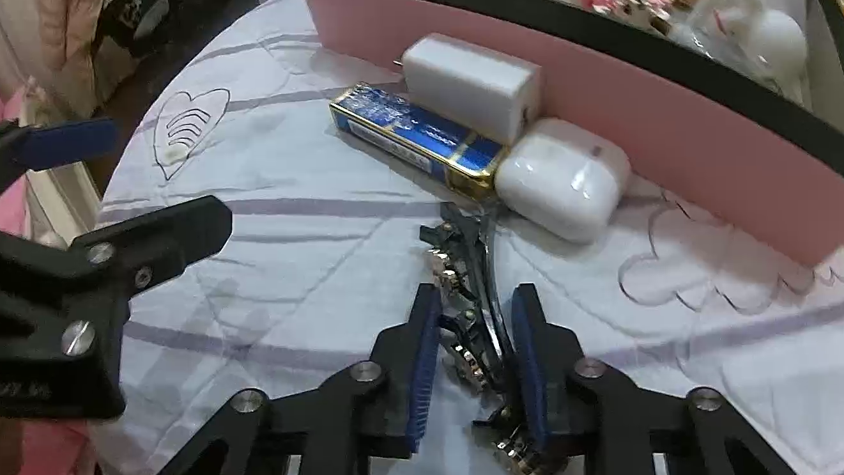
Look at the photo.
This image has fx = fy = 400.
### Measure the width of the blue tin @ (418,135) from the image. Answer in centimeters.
2.2 cm

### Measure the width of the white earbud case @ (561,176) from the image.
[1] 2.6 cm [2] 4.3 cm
[2]

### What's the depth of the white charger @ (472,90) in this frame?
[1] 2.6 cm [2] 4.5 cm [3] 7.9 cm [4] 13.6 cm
[4]

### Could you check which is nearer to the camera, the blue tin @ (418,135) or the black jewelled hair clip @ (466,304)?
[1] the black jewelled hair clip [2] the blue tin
[1]

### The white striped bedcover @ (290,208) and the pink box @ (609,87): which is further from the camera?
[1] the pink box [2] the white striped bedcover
[2]

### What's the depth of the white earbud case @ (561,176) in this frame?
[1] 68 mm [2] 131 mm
[2]

